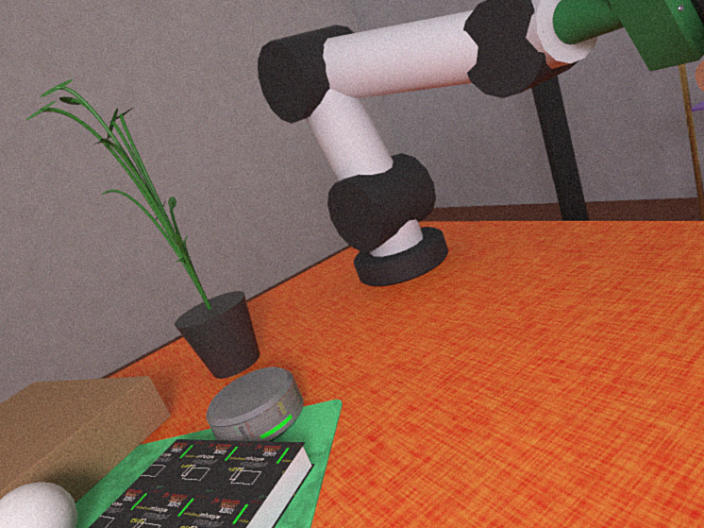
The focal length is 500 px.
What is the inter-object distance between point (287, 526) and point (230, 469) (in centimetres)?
6.9

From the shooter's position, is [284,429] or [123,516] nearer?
[123,516]

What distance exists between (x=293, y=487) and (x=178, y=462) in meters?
0.114

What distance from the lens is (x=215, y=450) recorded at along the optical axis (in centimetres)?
41.3

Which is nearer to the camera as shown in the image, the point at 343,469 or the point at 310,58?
the point at 343,469

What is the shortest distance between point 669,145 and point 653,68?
88.47 inches

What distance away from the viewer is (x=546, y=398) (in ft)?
1.195

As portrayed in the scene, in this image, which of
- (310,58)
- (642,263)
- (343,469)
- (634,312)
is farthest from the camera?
(310,58)

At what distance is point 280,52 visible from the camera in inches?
25.15

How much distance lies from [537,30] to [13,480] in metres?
0.632

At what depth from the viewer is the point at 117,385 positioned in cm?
54.0

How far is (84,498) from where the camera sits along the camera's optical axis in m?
0.458

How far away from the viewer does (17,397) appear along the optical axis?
24.72 inches

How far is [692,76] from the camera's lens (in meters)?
2.119

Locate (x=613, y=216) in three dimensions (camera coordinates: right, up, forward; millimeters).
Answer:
(1289, 232, 2453)

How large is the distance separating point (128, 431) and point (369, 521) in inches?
11.98

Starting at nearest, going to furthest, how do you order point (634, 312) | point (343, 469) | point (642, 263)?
1. point (343, 469)
2. point (634, 312)
3. point (642, 263)

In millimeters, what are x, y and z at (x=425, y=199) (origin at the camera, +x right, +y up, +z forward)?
(102, 89, 699)

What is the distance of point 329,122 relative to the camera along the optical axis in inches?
26.27

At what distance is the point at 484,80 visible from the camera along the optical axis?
1.902 ft

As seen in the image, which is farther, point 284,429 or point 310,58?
point 310,58

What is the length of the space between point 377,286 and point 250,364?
0.206m

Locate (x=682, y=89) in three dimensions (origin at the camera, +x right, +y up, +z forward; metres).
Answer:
(0.932, 0.492, 1.404)
